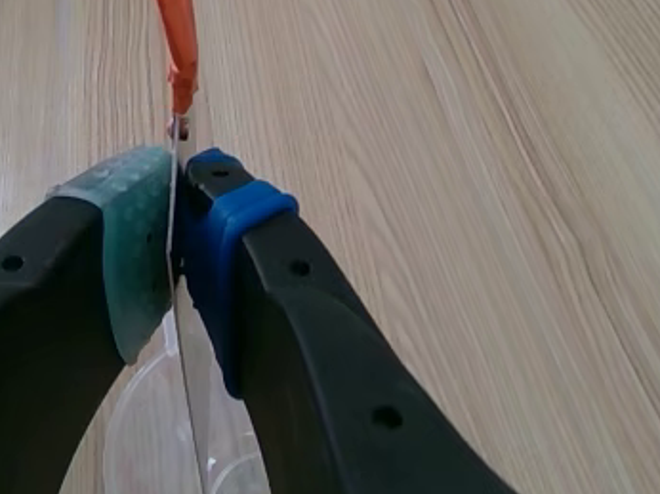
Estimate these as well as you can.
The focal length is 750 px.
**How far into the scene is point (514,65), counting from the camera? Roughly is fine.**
roughly 48 centimeters

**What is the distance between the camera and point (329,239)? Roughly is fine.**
roughly 42 centimeters

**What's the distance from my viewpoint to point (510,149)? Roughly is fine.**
roughly 44 centimeters

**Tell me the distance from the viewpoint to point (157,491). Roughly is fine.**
roughly 35 centimeters

